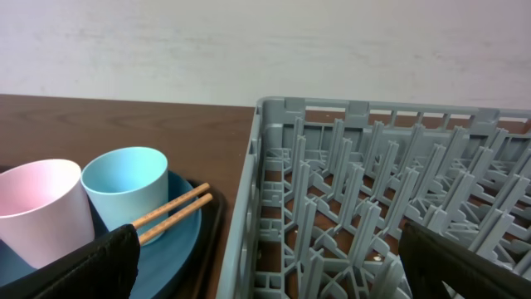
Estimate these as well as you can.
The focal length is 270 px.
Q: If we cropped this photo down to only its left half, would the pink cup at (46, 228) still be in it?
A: yes
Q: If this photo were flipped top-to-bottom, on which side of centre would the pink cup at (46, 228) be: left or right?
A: left
